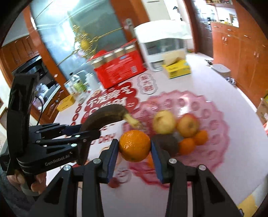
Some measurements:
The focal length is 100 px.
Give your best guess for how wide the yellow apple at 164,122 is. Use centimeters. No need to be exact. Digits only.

7

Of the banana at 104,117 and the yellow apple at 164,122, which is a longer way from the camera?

yellow apple

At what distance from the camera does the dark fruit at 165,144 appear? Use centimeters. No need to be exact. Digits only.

22

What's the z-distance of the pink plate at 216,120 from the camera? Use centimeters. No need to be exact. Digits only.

20

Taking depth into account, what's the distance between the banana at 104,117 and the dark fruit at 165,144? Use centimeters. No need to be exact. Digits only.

15

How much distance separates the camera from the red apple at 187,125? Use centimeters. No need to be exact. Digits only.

22

